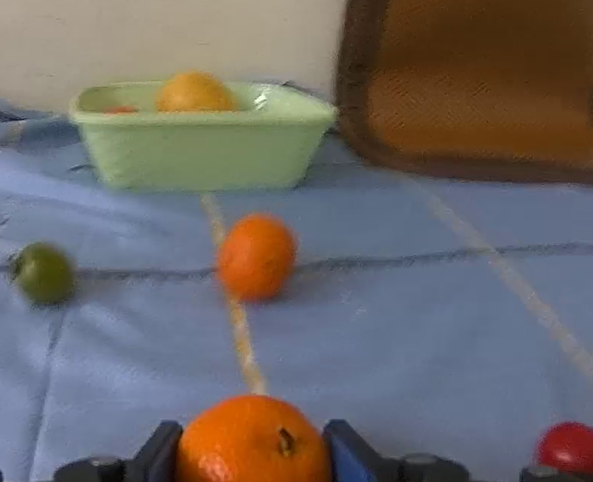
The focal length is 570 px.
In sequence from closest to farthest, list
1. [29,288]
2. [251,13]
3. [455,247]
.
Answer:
[29,288] < [455,247] < [251,13]

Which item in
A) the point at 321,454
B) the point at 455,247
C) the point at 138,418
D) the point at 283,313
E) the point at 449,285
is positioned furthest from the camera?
the point at 455,247

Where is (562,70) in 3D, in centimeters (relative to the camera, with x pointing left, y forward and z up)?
(-30.9, 58.4, 20.4)

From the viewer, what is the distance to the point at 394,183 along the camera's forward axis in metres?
0.414

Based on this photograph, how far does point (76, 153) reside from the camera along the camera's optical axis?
0.413 meters

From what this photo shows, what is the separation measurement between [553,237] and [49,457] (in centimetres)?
32.9

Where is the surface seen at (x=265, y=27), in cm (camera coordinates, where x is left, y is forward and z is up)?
(2.6, 48.9, 19.6)

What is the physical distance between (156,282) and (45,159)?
216 mm

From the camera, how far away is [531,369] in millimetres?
220

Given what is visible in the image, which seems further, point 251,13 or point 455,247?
point 251,13

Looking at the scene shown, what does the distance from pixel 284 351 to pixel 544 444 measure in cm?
10.3

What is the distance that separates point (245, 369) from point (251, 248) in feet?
0.170

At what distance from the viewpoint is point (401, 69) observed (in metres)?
0.527

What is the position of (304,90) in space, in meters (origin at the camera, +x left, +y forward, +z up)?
(-0.009, 0.522, 0.143)

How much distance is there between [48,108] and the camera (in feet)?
1.511

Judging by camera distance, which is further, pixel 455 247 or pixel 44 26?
pixel 44 26

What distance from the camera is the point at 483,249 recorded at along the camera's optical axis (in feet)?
1.049

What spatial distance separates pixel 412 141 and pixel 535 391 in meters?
0.336

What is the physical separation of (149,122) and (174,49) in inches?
7.75

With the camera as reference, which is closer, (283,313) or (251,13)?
(283,313)

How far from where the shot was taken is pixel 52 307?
22.0cm

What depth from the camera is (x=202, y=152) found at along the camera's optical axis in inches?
13.15

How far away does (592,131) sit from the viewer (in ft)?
1.987
